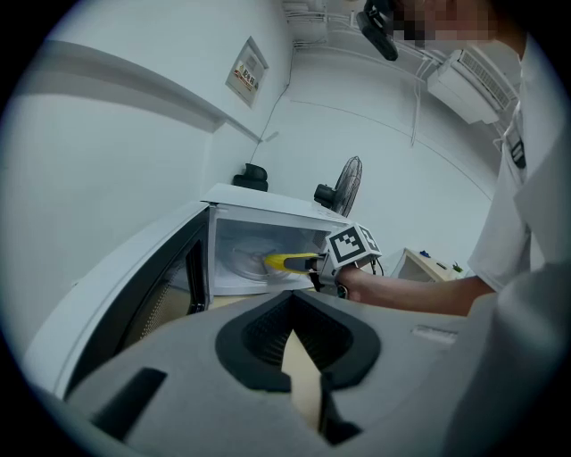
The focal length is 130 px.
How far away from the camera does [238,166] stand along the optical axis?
1.321 m

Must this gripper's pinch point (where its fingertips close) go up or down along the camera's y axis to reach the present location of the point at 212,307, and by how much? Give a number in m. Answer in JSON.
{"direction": "down", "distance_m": 0.148}

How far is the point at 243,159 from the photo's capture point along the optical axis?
1.340 metres

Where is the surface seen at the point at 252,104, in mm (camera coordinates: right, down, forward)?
(-351, -1173, 1016)

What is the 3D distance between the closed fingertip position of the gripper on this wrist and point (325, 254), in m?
0.153

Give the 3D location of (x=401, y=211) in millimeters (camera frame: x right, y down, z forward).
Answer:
(1424, -180, 1397)

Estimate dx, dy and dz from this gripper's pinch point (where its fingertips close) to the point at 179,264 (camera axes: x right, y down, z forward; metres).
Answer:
(-0.122, -0.013, 0.007)

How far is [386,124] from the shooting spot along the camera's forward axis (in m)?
1.182

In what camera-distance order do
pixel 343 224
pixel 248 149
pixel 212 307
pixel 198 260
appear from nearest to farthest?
pixel 198 260
pixel 212 307
pixel 343 224
pixel 248 149

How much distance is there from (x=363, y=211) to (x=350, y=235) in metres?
1.521

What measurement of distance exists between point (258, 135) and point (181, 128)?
871mm

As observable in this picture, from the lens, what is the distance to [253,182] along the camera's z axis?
4.714 feet

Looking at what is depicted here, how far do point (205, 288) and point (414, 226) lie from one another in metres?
2.166

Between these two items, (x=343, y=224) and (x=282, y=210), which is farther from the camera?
(x=343, y=224)

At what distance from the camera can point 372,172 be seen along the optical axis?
1373mm

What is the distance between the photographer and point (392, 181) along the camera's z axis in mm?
1342

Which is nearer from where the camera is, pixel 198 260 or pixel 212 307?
pixel 198 260

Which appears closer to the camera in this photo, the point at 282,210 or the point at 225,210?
the point at 225,210

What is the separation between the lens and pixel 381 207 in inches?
56.90

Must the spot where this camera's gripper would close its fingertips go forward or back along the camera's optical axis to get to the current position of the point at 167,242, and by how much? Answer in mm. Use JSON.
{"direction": "back", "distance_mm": 19}

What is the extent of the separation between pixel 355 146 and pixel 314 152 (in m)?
0.490

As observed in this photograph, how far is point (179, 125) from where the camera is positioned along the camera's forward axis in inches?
25.06

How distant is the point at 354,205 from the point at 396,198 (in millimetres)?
556

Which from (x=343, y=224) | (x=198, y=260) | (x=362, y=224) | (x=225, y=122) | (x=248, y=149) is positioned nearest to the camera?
(x=198, y=260)

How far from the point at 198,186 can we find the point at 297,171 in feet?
3.548

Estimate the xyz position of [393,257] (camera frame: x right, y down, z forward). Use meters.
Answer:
(1.439, 0.431, 1.562)

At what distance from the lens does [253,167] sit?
4.570ft
